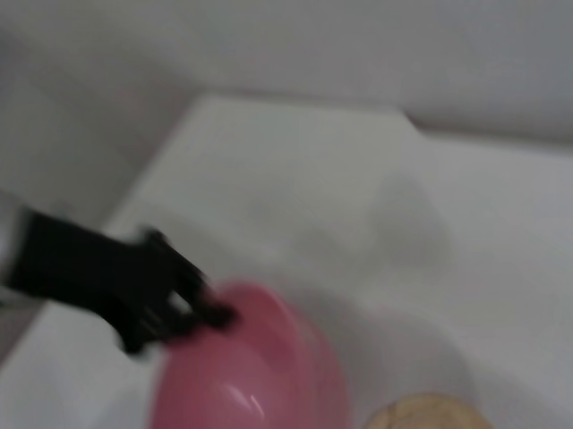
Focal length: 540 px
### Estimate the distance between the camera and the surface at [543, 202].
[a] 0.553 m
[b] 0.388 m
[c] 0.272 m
b

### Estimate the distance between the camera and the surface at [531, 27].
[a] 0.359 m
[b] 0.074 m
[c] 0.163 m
a

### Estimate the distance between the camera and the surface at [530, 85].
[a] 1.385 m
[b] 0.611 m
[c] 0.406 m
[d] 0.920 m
c

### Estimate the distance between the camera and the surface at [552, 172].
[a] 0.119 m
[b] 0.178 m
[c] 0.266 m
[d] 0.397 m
d

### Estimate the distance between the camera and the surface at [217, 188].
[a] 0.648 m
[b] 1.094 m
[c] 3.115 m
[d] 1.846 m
a

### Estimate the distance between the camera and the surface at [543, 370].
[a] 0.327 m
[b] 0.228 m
a

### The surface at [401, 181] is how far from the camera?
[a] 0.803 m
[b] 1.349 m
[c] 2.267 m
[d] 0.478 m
d

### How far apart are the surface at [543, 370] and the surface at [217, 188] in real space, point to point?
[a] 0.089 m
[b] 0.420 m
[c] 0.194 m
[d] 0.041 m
b

